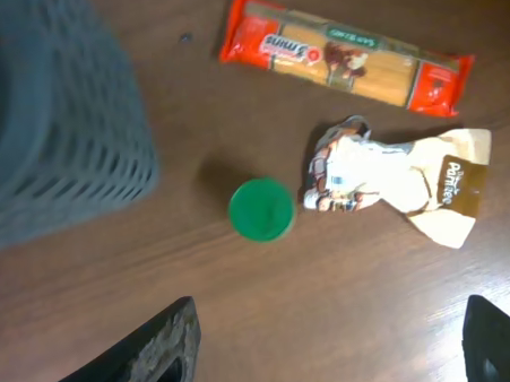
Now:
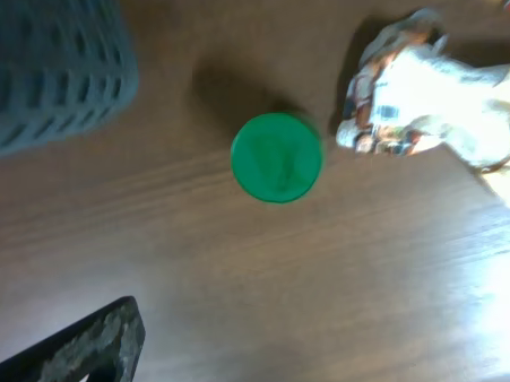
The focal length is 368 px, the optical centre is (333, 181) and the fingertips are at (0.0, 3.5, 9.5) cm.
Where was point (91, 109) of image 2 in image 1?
[133, 185]
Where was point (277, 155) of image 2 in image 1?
[262, 206]
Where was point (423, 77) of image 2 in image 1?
[358, 154]
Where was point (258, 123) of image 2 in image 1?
[248, 185]
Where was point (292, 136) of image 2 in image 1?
[272, 192]
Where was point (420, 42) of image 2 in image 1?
[352, 133]
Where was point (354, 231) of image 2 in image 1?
[324, 276]
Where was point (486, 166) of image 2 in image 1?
[413, 211]
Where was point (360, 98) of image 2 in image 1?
[317, 173]
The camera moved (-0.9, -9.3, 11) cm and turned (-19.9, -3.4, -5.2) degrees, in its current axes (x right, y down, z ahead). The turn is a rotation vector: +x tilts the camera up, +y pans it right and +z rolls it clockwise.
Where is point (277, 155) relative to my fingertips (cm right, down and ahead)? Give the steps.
Same point in image 1: (262, 206)
Lens distortion: small
With the camera's turn undone = (262, 206) rotated by (19.9, 3.4, 5.2) degrees = (286, 70)
Parallax in y = 70 - 155 = -85 px
Pixels from centre = 70 - 181 = -111 px
Depth = (focal length * move down - pixels from centre * move ahead) / parallax = (368 * (-9.3) - (-111) * 11) / (-85) = (-3422.4 - (-1221)) / (-85) = -2201.4 / (-85) = 25.9 cm
Right of the camera = (x - centre x) * depth / focal length = (277 - 333) * 25.9 / 368 = -3.9 cm
Down from the camera = (y - centre y) * depth / focal length = (155 - 181) * 25.9 / 368 = -1.8 cm
From the fingertips = (right, down, depth) - fingertips = (-3.9, -1.8, 25.9) - (0.0, 3.5, 9.5) = (-3.9, -5.3, 16.4) cm
Would closing now pinch that exact spot? no
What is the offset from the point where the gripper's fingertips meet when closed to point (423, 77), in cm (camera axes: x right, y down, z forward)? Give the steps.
Same point in image 1: (358, 154)
Lens distortion: small
With the camera's turn undone = (358, 154) rotated by (19.9, 3.4, 5.2) degrees = (392, 20)
Parallax in y = 20 - 77 = -57 px
Pixels from centre = 20 - 181 = -161 px
Depth = (focal length * move down - pixels from centre * move ahead) / parallax = (368 * (-9.3) - (-161) * 11) / (-57) = (-3422.4 - (-1771)) / (-57) = -1651.4 / (-57) = 29.0 cm
Right of the camera = (x - centre x) * depth / focal length = (423 - 333) * 29.0 / 368 = 7.1 cm
Down from the camera = (y - centre y) * depth / focal length = (77 - 181) * 29.0 / 368 = -8.2 cm
From the fingertips = (right, down, depth) - fingertips = (7.1, -8.2, 29.0) - (0.0, 3.5, 9.5) = (7.1, -11.7, 19.5) cm
Would closing now pinch that exact spot? no
